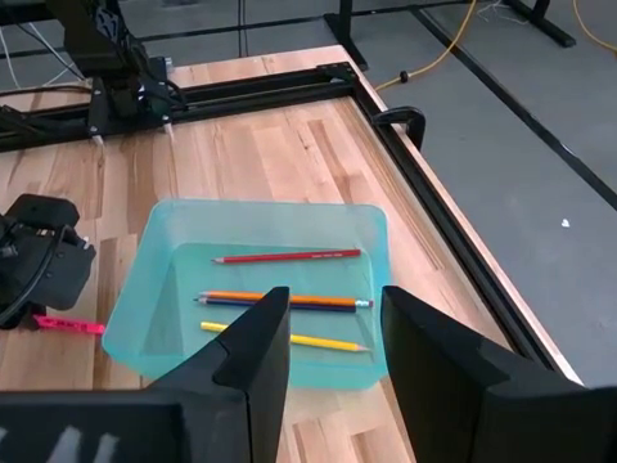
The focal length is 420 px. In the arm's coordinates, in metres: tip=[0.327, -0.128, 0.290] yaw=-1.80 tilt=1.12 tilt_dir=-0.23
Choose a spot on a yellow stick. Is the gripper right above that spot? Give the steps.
Yellow stick: at (311, 341)
Where the gripper would land: below the picture
Gap right in the picture: about -0.001 m
Gap up in the picture: about 0.151 m
Picture right, in the arm's axes = (cos(yaw), sin(yaw)) = (cos(-1.80), sin(-1.80)) = (-0.227, -0.974)
Picture up, in the arm's axes = (-sin(yaw), cos(yaw)) = (0.974, -0.227)
Move = gap right * picture right + gap up * picture up = -0.001 * (-0.227, -0.974) + 0.151 * (0.974, -0.227) = (0.147, -0.033) m
Target = tip + move = (0.327, -0.128) + (0.147, -0.033) = (0.474, -0.161) m
Distance to move = sqrt(0.147^2 + (-0.033)^2) = 0.151 m
Lined up (within 0.02 m)? 0.151 >= 0.02, so no
